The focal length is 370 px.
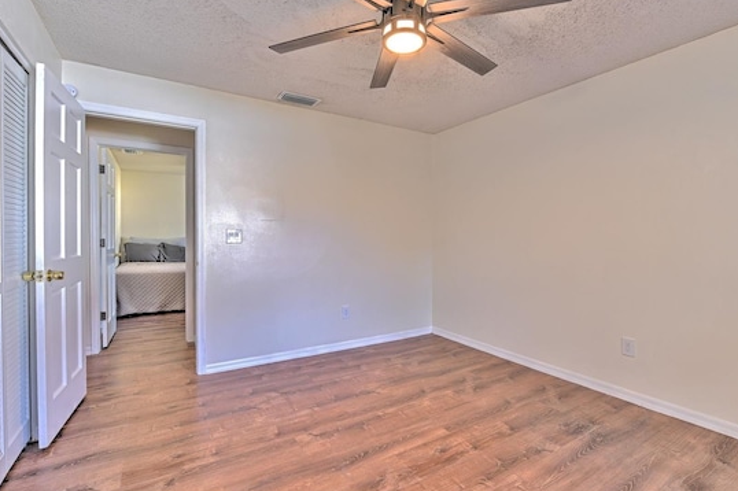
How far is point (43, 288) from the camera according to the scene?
192 centimetres

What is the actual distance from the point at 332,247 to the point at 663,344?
268cm

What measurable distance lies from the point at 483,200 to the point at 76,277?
3.26 m

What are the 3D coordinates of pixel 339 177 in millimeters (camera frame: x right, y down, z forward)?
(-276, -661, 3622)

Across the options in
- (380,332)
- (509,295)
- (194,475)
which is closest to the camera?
(194,475)

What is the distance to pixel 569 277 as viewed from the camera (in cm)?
280

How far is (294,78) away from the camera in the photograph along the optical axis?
278cm

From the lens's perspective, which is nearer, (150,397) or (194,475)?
(194,475)

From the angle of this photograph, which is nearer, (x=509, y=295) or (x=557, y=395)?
(x=557, y=395)

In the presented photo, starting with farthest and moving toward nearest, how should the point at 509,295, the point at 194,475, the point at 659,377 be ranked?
the point at 509,295, the point at 659,377, the point at 194,475

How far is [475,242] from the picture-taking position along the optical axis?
12.1ft

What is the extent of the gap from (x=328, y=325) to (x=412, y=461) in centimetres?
190

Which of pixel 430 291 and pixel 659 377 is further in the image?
pixel 430 291

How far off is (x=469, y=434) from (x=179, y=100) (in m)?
3.12

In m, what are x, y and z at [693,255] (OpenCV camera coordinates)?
(1.97, 0.06, 2.13)

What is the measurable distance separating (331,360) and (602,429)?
2125 millimetres

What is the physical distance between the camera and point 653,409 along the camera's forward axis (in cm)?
228

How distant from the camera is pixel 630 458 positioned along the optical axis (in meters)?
1.79

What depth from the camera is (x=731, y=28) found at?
197 cm

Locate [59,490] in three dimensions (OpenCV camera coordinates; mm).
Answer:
(-1351, 1076, 1661)

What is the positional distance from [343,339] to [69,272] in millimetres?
2213

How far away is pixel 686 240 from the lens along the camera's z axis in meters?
2.16

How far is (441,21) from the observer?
157 centimetres
